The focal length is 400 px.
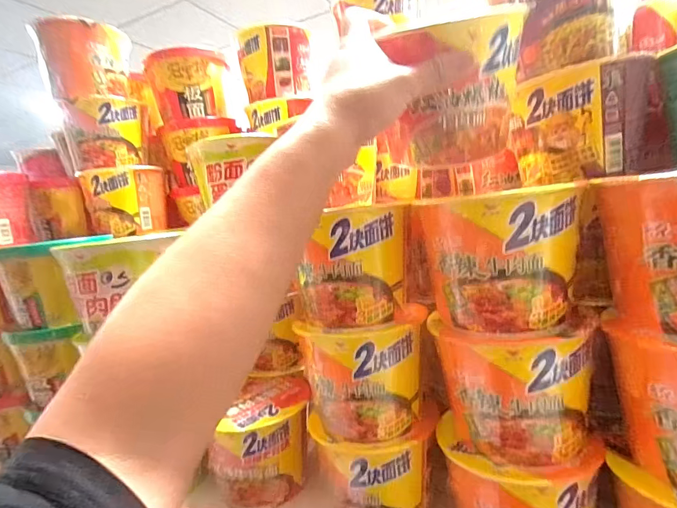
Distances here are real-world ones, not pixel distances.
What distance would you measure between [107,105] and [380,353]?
57.0cm

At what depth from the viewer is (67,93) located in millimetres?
615

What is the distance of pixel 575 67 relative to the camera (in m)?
0.365

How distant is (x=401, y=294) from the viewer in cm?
38.3

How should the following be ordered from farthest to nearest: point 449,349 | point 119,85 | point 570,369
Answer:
point 119,85 → point 449,349 → point 570,369

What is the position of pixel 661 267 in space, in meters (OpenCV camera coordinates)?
(0.219, 0.009, 0.273)

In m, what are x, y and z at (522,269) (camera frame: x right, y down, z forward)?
(0.136, 0.011, 0.298)

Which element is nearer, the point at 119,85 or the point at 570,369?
the point at 570,369

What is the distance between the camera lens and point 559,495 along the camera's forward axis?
31.2 centimetres

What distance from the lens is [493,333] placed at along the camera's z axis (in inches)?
12.52

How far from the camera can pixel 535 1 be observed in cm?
36.7

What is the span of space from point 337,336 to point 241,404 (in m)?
0.204

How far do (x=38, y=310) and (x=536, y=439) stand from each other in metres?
0.587

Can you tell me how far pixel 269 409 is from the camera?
47.5 cm

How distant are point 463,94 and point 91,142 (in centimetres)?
57.3

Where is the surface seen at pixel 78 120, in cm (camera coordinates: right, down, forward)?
(-39.2, -20.2, 60.8)

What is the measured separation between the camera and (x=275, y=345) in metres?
0.578

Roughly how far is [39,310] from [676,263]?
0.666 m

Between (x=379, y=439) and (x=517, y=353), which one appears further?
(x=379, y=439)

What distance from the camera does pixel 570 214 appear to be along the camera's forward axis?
0.300 metres

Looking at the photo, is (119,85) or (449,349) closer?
(449,349)

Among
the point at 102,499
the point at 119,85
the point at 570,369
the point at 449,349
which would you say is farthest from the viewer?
the point at 119,85

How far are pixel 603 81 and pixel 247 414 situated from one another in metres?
0.496
